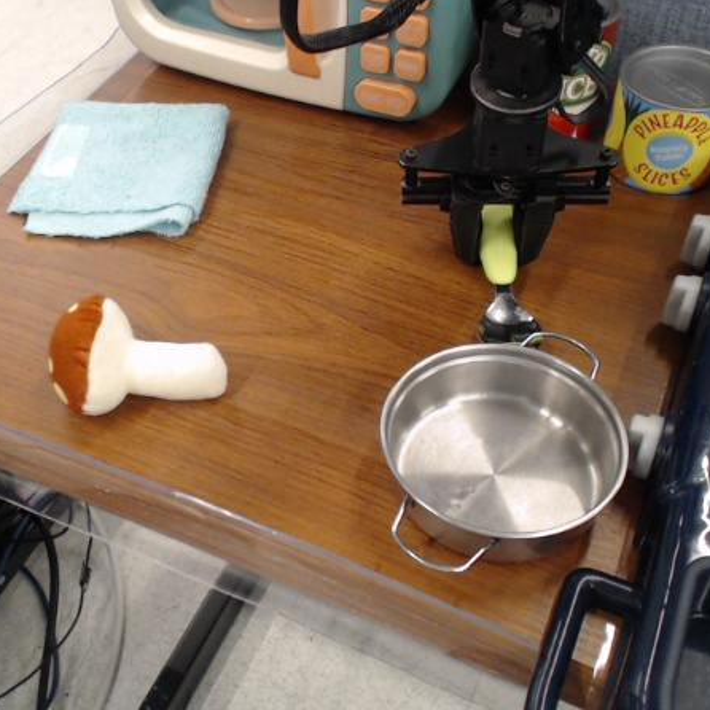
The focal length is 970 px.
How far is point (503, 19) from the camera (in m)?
0.40
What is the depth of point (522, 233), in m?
0.50
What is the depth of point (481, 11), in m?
0.41
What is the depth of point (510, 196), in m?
0.48
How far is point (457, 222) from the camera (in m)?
0.48
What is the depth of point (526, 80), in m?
0.41
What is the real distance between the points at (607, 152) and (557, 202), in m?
0.03
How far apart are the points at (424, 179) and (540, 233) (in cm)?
6.4
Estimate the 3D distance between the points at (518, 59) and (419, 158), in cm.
7.7
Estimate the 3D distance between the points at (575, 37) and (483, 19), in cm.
4.1
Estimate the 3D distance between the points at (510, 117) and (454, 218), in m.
0.07
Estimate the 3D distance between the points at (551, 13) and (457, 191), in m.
0.10
